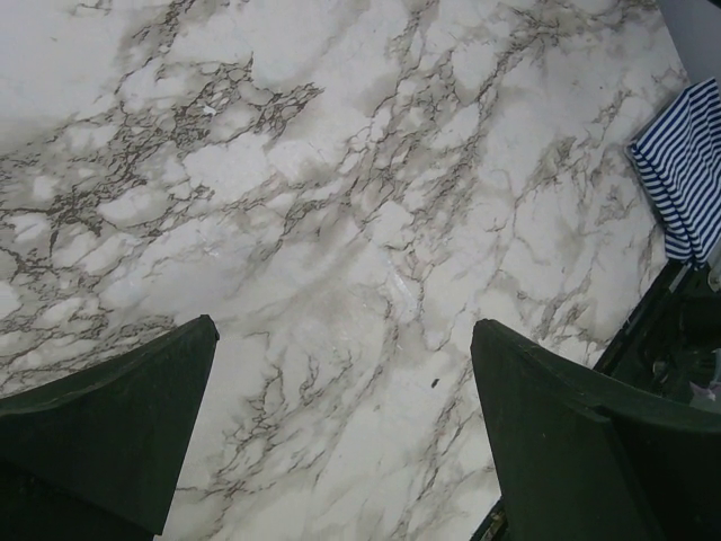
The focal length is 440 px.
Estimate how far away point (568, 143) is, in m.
0.484
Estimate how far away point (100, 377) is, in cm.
9.2
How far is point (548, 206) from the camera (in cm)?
45.9
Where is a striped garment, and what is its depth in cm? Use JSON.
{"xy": [677, 154], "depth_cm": 55.1}
